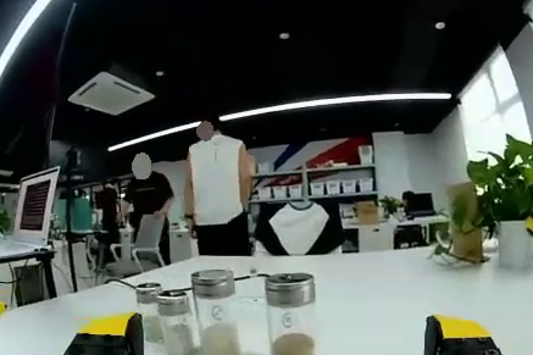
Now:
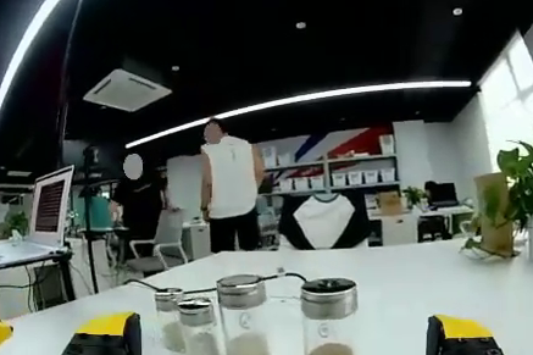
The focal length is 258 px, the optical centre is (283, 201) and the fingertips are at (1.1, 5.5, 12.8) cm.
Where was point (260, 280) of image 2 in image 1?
[232, 276]
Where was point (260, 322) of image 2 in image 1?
[230, 313]
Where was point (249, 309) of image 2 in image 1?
[220, 299]
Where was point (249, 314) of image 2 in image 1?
[221, 306]
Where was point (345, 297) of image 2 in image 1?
[303, 286]
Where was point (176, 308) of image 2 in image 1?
[154, 300]
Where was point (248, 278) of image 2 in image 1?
[220, 273]
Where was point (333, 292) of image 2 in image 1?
[293, 282]
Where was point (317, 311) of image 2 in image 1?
[278, 299]
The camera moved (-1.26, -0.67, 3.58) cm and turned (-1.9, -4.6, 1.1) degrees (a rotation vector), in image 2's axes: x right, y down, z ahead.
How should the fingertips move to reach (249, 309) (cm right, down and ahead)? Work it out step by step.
Same point in image 1: (220, 299)
Lens distortion: small
Without the rotation = (220, 299) rotated by (1.9, 4.6, -1.1) degrees = (244, 289)
Shift in y = 289 - 309 = -20 px
Pixels from centre = 289 - 201 = 88 px
Depth = (focal length * move down - pixels from centre * move ahead) / shift = (258 * (-0.67) - 88 * 3.58) / (-20) = (-172.86 - 315.04) / (-20) = -487.9 / (-20) = 24.4 cm
Right of the camera: about -3.5 cm
Down from the camera: about 10.9 cm
From the fingertips = (right, down, depth) - fingertips = (-3.5, 10.9, 24.4) - (1.1, 5.5, 12.8) = (-4.6, 5.4, 11.6) cm
Between the fingers? no
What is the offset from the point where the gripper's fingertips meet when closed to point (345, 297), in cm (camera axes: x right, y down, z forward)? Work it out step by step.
Same point in image 1: (303, 286)
Lens distortion: too large to triangulate
Estimated depth: about 21.2 cm
Right of the camera: about 5.4 cm
Down from the camera: about 8.4 cm
From the fingertips = (right, down, depth) - fingertips = (5.4, 8.4, 21.2) - (1.1, 5.5, 12.8) = (4.3, 2.9, 8.4) cm
Between the fingers? no
